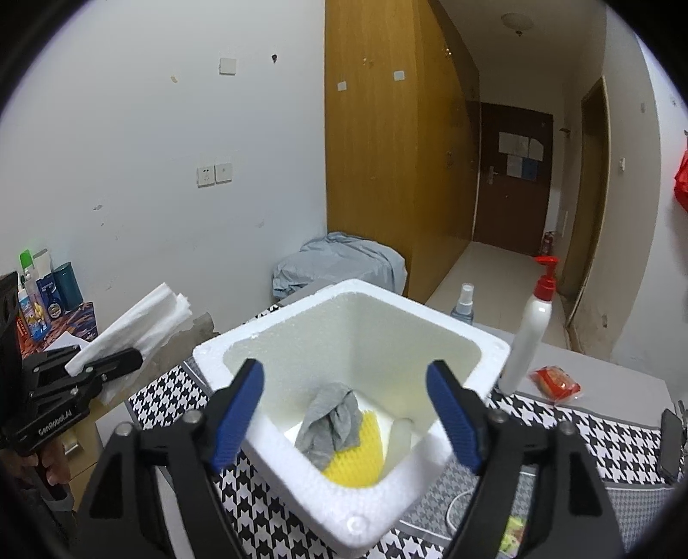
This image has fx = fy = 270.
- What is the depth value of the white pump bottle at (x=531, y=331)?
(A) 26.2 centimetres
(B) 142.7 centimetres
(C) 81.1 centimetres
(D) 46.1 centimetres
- A
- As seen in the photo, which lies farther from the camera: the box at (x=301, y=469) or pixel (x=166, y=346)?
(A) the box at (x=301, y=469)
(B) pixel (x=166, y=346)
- B
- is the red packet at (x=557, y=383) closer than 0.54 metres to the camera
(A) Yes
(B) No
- A
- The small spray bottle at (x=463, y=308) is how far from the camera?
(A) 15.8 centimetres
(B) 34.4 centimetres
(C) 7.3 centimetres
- B
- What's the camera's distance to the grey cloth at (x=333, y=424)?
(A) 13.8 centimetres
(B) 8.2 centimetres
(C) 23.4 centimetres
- C
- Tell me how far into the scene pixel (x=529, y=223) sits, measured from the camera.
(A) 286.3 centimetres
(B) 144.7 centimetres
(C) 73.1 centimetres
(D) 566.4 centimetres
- A
